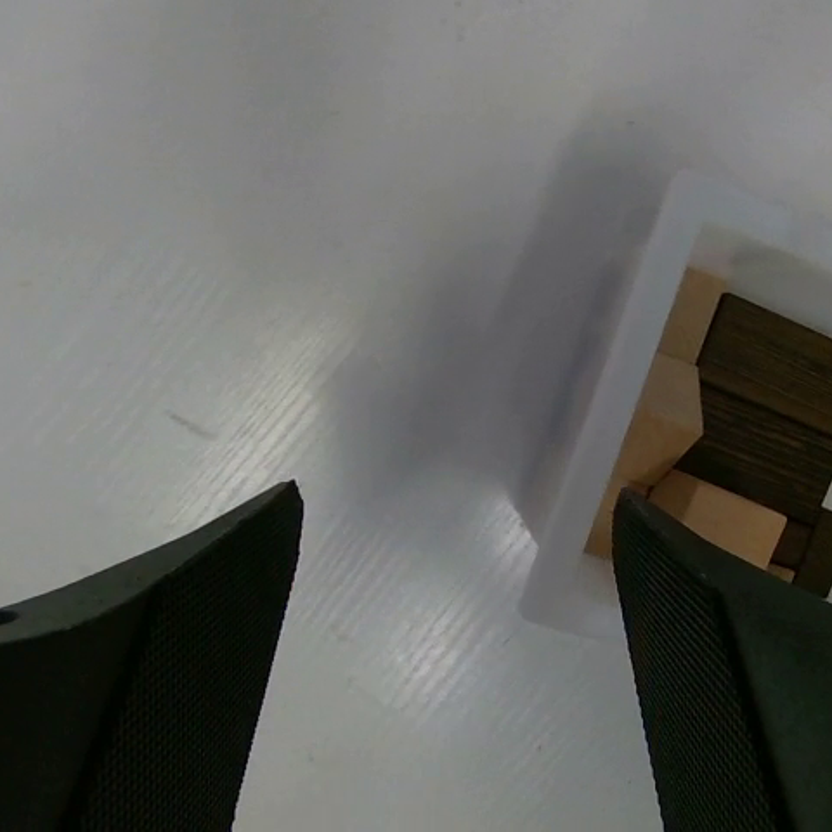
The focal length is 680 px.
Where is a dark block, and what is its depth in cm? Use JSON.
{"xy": [765, 359], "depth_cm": 22.0}
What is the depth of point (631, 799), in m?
0.268
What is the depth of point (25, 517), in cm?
23.1
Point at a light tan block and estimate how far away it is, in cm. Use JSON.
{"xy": [730, 520], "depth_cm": 19.2}
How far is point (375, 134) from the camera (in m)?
0.227
